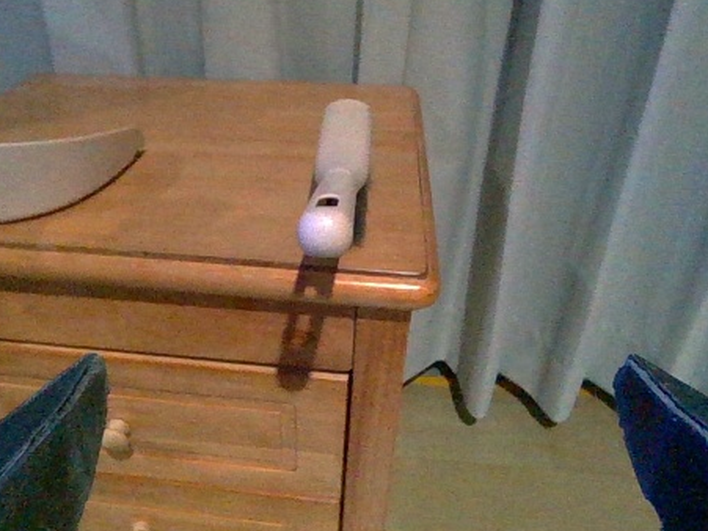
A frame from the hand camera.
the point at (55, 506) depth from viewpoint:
8.2 centimetres
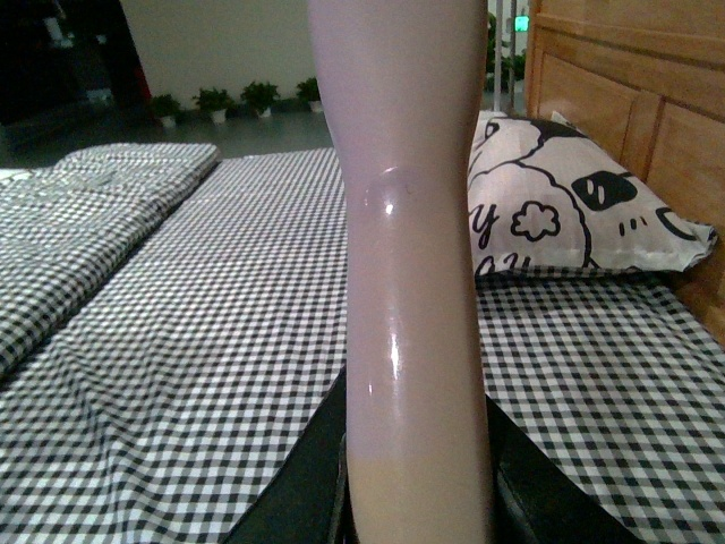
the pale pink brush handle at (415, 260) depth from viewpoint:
7.9 centimetres
